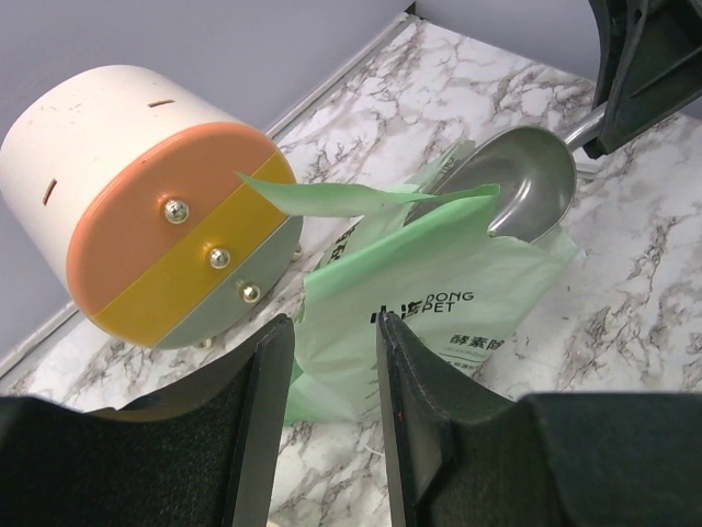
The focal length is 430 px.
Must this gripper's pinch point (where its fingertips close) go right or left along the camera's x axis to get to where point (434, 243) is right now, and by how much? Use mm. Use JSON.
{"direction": "right", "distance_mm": 46}

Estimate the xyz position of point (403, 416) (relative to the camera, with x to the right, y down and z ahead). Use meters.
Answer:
(0.009, 0.029, 0.084)

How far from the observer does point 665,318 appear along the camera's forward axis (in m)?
0.440

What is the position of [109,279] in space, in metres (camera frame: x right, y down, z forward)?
(-0.199, 0.008, 0.346)

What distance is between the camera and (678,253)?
46.9 centimetres

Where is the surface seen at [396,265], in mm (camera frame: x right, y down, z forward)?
(20, -2, 207)

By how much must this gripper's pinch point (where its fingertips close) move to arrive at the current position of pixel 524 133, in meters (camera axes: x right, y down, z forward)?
(0.117, -0.106, 0.127)

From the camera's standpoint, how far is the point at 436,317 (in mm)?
269

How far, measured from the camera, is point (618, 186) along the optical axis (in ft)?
1.707

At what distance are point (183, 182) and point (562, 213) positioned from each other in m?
0.289

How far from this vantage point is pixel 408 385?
0.279ft

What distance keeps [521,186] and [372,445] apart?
28.9 cm

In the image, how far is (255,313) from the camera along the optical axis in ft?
1.735

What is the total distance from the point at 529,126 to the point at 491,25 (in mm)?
531

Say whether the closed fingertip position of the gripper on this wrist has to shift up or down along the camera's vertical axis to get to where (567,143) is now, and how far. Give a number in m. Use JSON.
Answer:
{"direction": "up", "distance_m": 0.105}

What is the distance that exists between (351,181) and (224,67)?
22.7cm

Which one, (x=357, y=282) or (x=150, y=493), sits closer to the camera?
(x=150, y=493)

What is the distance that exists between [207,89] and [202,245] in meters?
0.284

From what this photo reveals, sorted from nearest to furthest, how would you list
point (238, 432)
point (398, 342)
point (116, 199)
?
point (238, 432) < point (398, 342) < point (116, 199)

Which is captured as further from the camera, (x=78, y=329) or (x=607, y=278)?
(x=78, y=329)

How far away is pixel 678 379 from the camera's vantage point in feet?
1.353

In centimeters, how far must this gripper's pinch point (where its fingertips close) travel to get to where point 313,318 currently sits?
6.2

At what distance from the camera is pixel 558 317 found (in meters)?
0.461

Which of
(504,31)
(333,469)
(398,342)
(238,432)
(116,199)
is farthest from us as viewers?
(504,31)

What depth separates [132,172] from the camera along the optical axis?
0.316 meters

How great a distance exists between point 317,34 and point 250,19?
126 mm

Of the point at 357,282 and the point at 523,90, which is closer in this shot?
the point at 357,282
